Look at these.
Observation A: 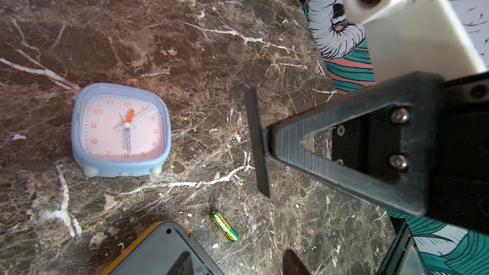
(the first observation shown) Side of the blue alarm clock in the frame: left.
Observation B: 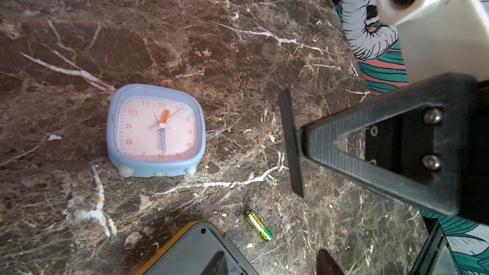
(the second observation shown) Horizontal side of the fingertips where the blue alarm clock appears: left
